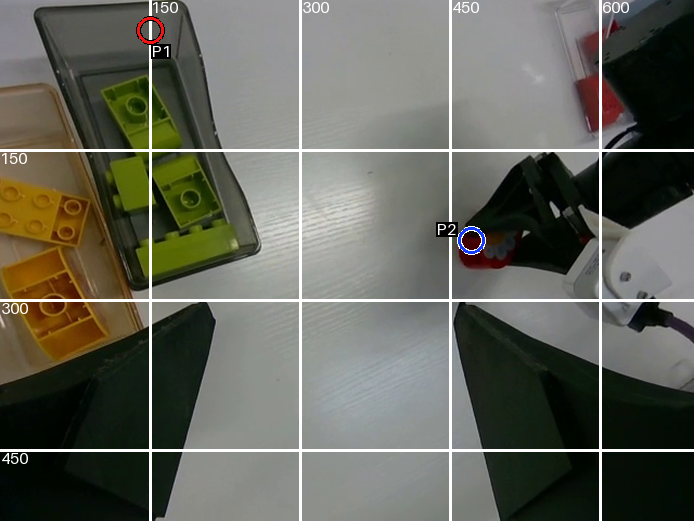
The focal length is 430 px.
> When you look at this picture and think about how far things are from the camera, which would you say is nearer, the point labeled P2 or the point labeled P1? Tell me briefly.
Pretty sure it's the point labeled P1.
